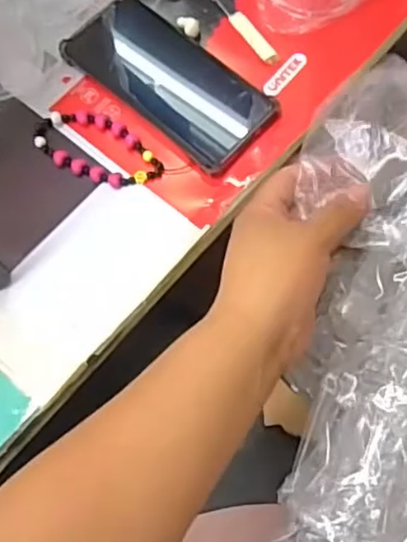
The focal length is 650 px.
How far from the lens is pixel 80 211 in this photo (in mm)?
483

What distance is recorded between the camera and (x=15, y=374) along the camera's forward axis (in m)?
0.449

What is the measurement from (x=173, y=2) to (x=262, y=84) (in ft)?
0.358

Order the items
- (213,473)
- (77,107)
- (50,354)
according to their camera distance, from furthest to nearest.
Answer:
(77,107) → (50,354) → (213,473)

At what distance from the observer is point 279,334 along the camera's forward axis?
336 millimetres

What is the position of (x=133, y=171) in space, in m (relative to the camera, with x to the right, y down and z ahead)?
(-0.051, -0.073, 0.488)

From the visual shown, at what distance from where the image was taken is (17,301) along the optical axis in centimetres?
46.4

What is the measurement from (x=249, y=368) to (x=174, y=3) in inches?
13.70

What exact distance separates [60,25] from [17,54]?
0.043 metres

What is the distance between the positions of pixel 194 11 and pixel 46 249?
0.759 ft

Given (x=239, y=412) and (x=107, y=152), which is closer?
(x=239, y=412)

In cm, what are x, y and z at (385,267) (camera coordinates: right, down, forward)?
(11.2, -0.2, 39.2)

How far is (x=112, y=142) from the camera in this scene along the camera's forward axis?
49.9 centimetres

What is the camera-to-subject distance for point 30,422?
43.9cm

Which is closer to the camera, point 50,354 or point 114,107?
point 50,354

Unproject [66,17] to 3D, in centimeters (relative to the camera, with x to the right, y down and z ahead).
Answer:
(-10.8, -20.3, 53.6)

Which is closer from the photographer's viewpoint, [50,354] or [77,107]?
[50,354]

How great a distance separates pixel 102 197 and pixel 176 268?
0.254 ft

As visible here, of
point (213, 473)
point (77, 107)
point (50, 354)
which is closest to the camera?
point (213, 473)

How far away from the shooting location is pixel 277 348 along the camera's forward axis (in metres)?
0.338

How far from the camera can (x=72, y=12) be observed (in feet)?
1.764

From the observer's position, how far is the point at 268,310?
331mm

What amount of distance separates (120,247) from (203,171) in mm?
83
